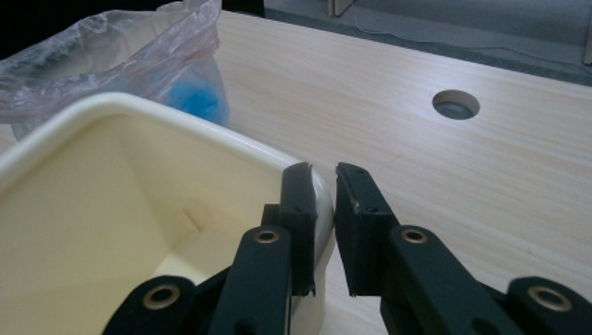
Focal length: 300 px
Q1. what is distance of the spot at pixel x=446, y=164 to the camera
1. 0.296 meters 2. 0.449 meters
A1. 1.

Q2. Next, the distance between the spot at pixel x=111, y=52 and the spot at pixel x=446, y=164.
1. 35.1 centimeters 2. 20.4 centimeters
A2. 1.

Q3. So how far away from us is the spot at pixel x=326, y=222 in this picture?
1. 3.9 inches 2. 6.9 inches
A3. 1.

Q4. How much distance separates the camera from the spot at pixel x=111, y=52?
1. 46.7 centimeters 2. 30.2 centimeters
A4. 2.

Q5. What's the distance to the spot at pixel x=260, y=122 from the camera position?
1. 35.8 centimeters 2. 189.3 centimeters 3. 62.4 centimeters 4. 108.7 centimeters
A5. 1.

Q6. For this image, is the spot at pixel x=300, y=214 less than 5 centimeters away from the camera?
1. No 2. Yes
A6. 1.

